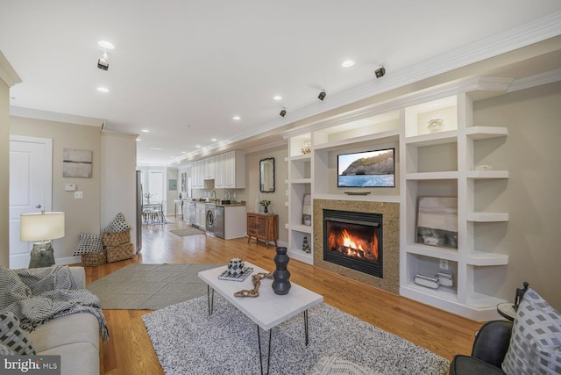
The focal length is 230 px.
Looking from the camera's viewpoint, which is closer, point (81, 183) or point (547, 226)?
point (547, 226)

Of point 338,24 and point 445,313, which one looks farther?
point 445,313

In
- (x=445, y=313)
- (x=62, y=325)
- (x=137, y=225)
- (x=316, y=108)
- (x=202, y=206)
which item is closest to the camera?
(x=62, y=325)

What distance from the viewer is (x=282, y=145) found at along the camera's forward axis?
5250mm

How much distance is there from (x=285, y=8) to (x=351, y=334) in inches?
107

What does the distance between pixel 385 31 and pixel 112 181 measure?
17.0ft

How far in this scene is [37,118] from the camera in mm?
3801

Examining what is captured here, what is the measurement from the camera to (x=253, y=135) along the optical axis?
5082mm

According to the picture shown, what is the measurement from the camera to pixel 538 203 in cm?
220

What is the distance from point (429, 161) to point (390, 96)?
3.09ft

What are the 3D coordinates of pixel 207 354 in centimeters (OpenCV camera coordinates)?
(-58, 133, 184)

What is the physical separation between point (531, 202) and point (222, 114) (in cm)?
417

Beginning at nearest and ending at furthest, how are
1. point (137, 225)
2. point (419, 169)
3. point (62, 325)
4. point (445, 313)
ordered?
point (62, 325) → point (445, 313) → point (419, 169) → point (137, 225)

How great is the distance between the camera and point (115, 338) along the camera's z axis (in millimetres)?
2066

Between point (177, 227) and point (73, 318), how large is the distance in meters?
6.93

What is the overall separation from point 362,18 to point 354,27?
102 millimetres

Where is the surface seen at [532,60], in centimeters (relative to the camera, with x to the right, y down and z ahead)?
(209, -105, 191)

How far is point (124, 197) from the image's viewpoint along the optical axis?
476 centimetres

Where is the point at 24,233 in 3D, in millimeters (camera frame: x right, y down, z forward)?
(-2877, 511, 2590)

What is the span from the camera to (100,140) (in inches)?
175

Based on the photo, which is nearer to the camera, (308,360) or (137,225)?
(308,360)

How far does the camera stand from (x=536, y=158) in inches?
86.8

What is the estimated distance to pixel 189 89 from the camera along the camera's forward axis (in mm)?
3027
